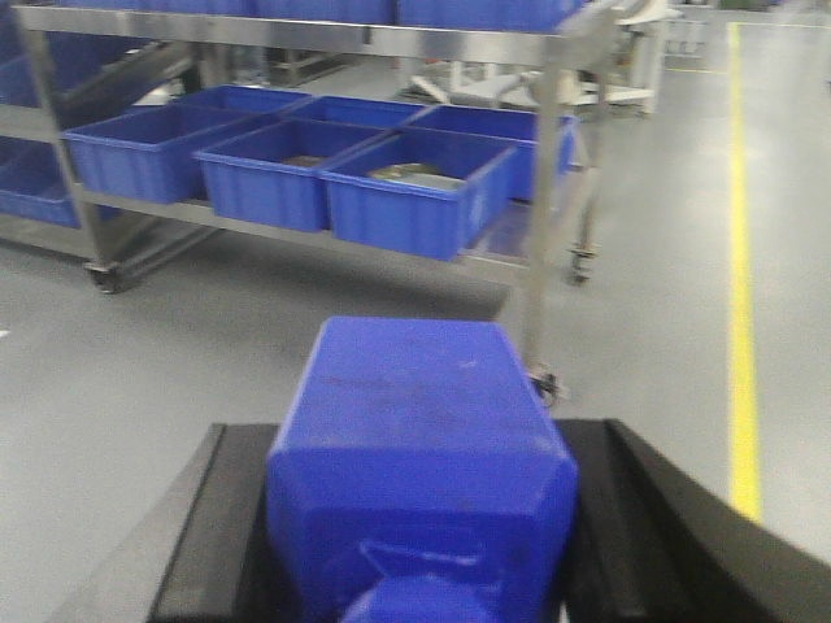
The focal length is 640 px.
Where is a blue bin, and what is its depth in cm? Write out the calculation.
Position in the image: (422, 470)
Edge pixels: (268, 470), (575, 470)
Apparent size = 575 - 268 = 307 px
Real size ~ 4.3 cm
Depth = focal length * real size / apparent size = 640 * 4.3 / 307 = 9.0 cm
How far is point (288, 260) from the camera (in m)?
2.332
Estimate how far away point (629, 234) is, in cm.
247.8
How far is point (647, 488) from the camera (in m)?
0.094
